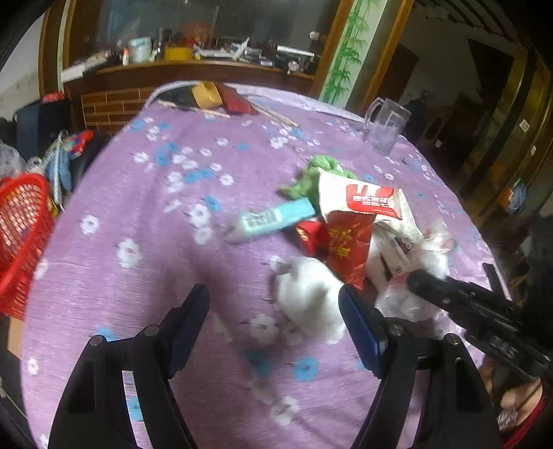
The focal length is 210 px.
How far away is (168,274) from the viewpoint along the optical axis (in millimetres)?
166

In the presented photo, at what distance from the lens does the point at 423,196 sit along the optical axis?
412 millimetres

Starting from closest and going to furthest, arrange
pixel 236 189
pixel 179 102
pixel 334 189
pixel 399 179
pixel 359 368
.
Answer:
pixel 359 368 → pixel 334 189 → pixel 236 189 → pixel 179 102 → pixel 399 179

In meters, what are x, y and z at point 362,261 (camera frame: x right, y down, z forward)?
(0.071, 0.025, 0.160)

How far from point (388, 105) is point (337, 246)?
493 mm

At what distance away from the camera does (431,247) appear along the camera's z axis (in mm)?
135

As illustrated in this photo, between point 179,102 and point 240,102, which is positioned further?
point 240,102

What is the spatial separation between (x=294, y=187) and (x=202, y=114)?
307 millimetres

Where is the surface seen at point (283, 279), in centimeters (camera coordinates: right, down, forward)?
(0.7, 3.8, 16.3)

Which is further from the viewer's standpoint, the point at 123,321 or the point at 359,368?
the point at 359,368

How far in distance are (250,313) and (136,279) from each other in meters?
0.104

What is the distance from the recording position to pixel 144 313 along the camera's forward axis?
0.138m

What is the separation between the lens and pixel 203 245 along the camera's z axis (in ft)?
0.638

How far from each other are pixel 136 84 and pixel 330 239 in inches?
36.60

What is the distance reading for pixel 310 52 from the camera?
67.6 cm

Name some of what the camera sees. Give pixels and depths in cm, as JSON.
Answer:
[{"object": "table", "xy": [156, 241], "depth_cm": 18.1}]

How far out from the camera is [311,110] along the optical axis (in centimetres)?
59.1

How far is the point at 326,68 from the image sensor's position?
26.00 inches
